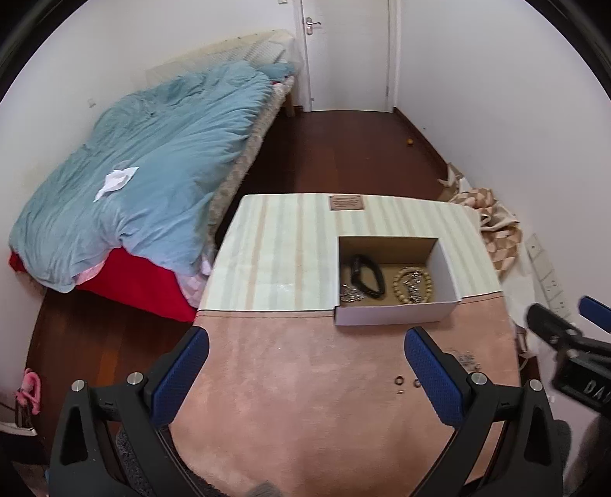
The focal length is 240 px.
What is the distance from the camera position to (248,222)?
500 millimetres

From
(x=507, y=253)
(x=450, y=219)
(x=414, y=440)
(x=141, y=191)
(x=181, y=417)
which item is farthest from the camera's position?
(x=507, y=253)

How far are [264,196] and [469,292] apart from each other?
487 mm

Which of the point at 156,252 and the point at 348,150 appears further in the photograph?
the point at 348,150

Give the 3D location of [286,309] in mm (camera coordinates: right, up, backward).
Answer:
(-31, -97, -368)

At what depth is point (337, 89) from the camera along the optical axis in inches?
77.68

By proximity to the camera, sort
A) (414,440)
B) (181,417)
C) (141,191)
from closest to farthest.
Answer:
(414,440) < (181,417) < (141,191)

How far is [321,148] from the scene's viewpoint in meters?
1.596

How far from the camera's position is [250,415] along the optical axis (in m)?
0.262

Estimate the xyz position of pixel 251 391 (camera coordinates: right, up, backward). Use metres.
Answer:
(-0.077, -0.201, -0.285)

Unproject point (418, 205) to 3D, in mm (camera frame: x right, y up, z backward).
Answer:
(263, 101, -502)

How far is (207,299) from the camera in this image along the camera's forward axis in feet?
1.265

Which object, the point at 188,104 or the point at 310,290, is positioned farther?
the point at 188,104

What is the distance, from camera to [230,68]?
126.7cm

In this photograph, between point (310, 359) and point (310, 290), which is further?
point (310, 290)

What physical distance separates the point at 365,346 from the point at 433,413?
0.497 ft

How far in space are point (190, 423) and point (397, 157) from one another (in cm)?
173.1

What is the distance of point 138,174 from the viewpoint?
1.319 ft

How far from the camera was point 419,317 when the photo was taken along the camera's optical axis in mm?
313

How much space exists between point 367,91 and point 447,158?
4.070 feet

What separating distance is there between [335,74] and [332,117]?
470 millimetres

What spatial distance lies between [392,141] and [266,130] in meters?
1.152

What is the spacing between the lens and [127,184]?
382mm
